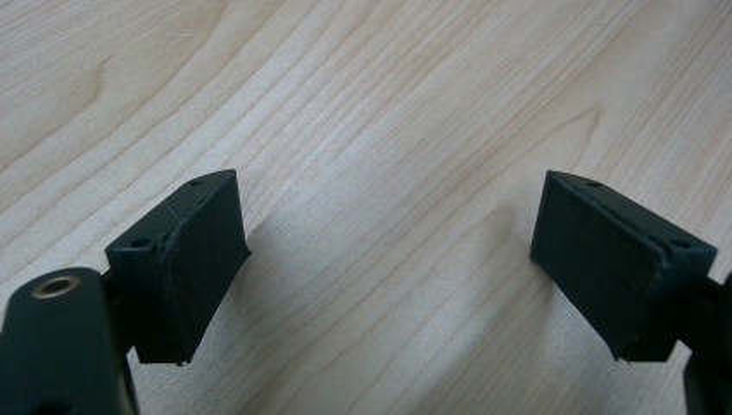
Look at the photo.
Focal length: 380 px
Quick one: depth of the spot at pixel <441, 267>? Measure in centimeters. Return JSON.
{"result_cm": 10.4}

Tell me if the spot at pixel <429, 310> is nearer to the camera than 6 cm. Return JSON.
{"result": false}

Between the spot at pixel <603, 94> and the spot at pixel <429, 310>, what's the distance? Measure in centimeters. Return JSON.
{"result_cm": 9.8}

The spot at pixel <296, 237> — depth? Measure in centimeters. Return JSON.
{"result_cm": 10.7}

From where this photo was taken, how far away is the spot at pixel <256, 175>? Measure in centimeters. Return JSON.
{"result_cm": 11.4}

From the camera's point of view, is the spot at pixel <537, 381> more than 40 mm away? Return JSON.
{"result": true}

